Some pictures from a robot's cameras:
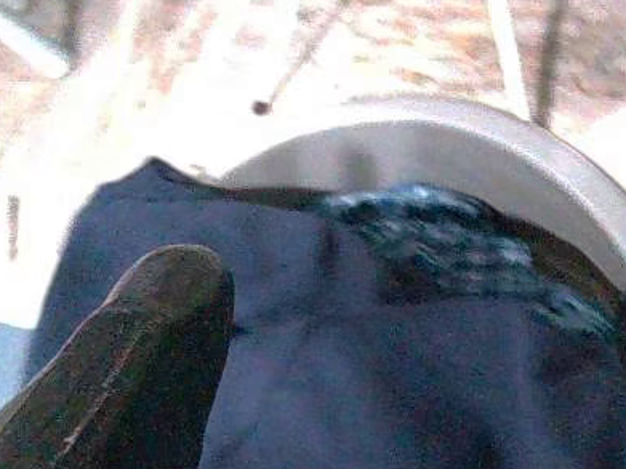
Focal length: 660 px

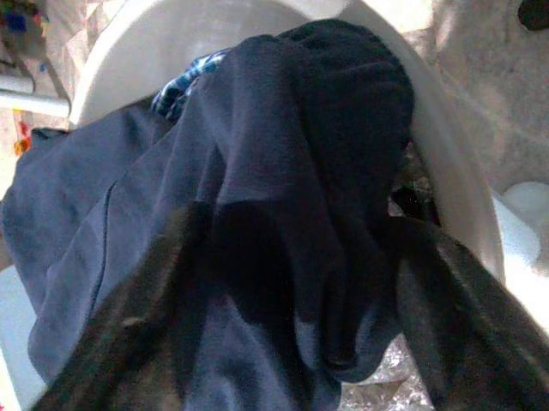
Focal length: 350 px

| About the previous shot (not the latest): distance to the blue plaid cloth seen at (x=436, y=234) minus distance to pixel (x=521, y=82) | -23.7 inches |
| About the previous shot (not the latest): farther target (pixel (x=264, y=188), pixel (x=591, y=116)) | pixel (x=591, y=116) |
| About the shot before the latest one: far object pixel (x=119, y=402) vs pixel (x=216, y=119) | pixel (x=216, y=119) |
